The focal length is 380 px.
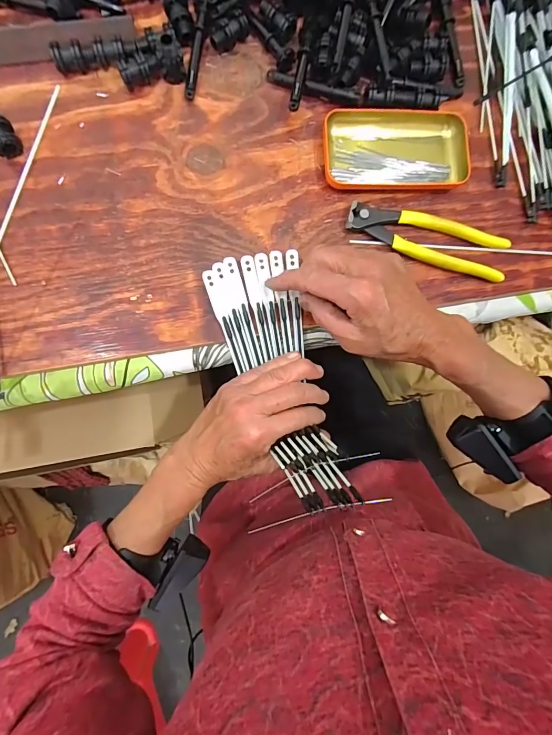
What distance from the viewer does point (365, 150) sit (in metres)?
0.390

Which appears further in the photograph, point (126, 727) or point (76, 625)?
point (76, 625)

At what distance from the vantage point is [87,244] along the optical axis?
0.358 m

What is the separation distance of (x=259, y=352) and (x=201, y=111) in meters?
0.250

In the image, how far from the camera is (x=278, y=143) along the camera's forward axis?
38.6 cm

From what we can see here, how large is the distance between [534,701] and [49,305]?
42.3cm

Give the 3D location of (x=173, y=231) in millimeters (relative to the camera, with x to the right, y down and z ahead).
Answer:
(-99, -131, 366)

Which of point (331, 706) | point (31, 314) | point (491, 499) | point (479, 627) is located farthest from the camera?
point (491, 499)

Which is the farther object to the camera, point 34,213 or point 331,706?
point 34,213

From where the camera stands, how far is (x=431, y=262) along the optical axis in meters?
0.380

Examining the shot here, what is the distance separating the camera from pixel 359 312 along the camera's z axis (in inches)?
11.81

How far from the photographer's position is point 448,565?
0.865ft

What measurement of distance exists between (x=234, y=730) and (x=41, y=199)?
1.401 feet

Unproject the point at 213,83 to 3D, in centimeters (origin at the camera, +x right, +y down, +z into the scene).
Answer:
(-6.3, -28.9, 38.6)

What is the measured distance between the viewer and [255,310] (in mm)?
356

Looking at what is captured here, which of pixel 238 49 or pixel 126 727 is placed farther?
pixel 238 49

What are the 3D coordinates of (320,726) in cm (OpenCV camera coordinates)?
(2.1, 16.4, 17.4)

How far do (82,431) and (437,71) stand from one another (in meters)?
0.562

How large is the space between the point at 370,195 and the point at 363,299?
15.9cm

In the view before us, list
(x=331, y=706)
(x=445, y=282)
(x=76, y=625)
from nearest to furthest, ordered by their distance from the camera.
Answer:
1. (x=331, y=706)
2. (x=76, y=625)
3. (x=445, y=282)

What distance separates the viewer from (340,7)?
37.8 cm

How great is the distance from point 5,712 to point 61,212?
39.3 centimetres

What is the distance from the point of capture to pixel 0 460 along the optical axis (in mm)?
439
